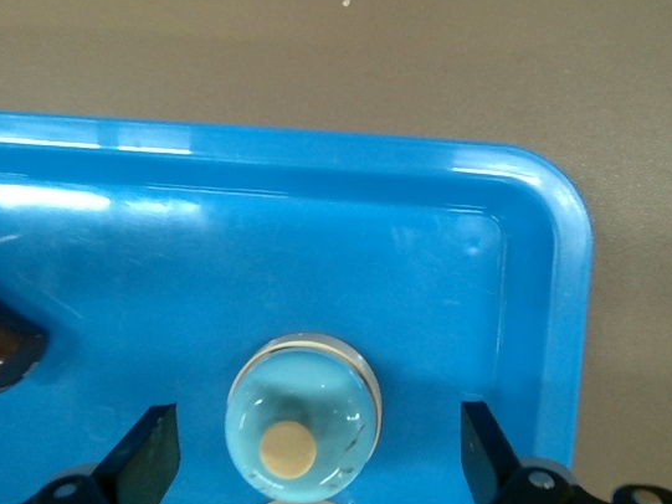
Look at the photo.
Could you work out the distance between the spot at column 531, row 176 and the round light-blue bell located at column 306, row 420? No need to be exact. Tell me briefly.
Answer:
Around 12 centimetres, point to point.
Could you work out the distance between the spot at column 328, row 277 and the spot at column 225, row 112? No need to be exact. Tell me briefly.
Answer:
Around 8 centimetres, point to point.
Could you work out the distance between the spot at column 608, row 66 and the spot at column 209, row 268? No need to be exact. Tell me briefly.
Answer:
Around 19 centimetres, point to point.
Could you work out the distance between the spot at column 266, row 467 and the spot at column 644, row 206? No need to be exact. Tell me briefly.
Answer:
Around 18 centimetres, point to point.
I'm trying to tell which is farther from the camera, the spot at column 266, row 467 or the spot at column 225, row 112. Tell me briefly.
Answer:
The spot at column 225, row 112 is deeper.
